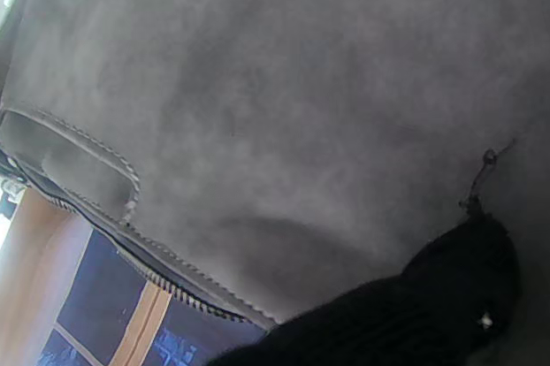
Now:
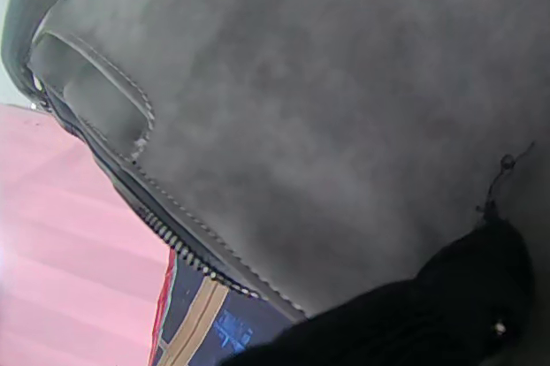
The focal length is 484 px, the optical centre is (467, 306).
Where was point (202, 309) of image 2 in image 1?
[140, 329]
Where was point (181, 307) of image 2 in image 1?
[117, 328]
